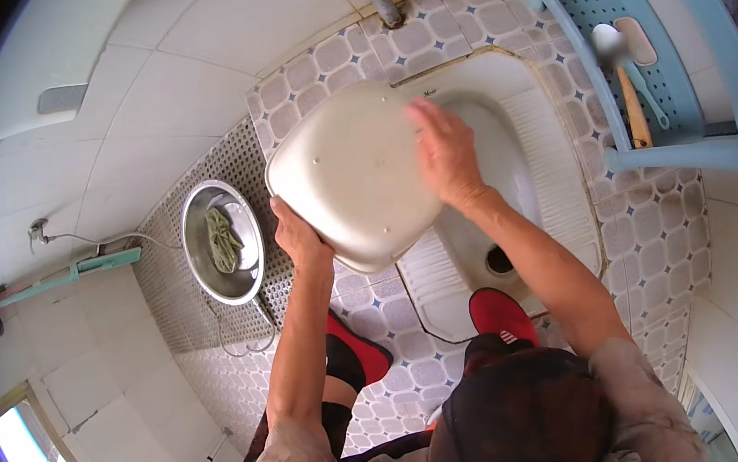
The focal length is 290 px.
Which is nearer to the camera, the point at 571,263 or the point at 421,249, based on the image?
the point at 571,263

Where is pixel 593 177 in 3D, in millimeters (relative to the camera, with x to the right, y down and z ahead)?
(377, -97, 375)

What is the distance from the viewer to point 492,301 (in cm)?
46.9

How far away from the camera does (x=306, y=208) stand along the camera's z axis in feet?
1.290

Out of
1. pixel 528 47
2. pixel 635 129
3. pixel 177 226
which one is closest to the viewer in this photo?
pixel 635 129

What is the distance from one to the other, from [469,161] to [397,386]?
0.493 metres

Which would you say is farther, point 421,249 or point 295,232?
point 421,249

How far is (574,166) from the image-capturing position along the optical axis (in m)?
0.387

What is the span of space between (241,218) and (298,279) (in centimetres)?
44.7

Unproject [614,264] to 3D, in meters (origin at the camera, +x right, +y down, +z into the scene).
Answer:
(0.446, 0.055, 0.381)

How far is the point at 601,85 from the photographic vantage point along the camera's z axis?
28.5 cm

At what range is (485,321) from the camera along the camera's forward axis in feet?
1.506

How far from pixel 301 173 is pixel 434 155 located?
17.7cm

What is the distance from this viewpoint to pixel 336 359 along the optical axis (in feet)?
1.681

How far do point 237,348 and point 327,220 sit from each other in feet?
2.526

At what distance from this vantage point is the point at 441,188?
36.1cm

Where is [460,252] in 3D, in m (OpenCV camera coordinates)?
(0.181, 0.042, 0.553)

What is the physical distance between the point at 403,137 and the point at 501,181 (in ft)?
0.935

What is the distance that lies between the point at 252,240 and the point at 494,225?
2.060ft

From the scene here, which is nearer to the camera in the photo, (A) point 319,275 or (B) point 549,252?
(B) point 549,252

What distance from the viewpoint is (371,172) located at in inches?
14.46

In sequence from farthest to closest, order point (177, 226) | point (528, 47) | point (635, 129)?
point (177, 226)
point (528, 47)
point (635, 129)

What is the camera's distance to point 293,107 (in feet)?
1.752
